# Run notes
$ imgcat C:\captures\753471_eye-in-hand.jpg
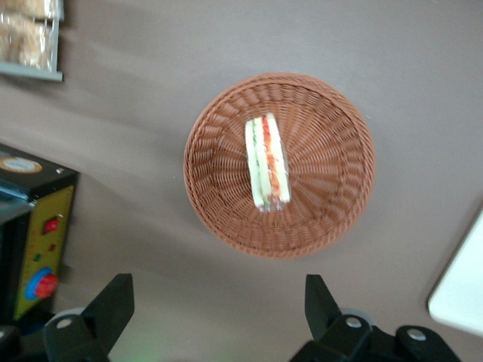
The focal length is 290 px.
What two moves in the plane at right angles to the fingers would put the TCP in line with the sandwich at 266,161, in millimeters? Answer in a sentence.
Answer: Shift 46 mm to the right and 43 mm up.
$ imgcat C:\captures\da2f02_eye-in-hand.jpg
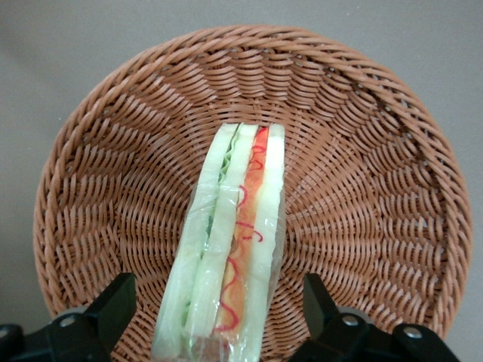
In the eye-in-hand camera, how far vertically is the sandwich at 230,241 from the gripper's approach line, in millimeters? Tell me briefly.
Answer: Looks like 26 mm up.
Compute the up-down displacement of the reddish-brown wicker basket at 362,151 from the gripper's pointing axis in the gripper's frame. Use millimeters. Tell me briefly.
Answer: 67 mm up.
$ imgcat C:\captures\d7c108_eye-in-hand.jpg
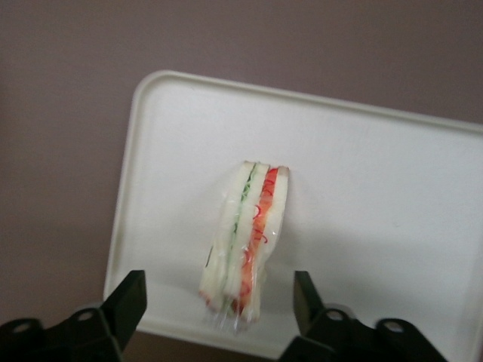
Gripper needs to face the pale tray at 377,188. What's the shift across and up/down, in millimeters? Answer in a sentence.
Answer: Translate 145 mm to the right and 27 mm up.
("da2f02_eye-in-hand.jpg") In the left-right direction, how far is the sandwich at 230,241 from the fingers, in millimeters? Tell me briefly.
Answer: Roughly 5 mm to the right for the sandwich at 230,241.
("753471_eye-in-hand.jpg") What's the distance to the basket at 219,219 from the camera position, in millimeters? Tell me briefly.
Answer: Around 498 mm.
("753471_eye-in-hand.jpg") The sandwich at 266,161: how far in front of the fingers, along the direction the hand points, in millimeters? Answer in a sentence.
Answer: It's 255 mm.
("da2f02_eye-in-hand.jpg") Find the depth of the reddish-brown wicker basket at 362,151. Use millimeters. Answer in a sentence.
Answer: The depth is 222 mm.
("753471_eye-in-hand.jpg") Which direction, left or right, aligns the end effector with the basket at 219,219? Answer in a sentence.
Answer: The answer is left.
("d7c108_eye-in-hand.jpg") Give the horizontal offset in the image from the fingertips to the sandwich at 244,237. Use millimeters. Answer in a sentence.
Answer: That's 14 mm to the right.
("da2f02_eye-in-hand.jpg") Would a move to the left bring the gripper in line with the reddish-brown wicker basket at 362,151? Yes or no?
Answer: no
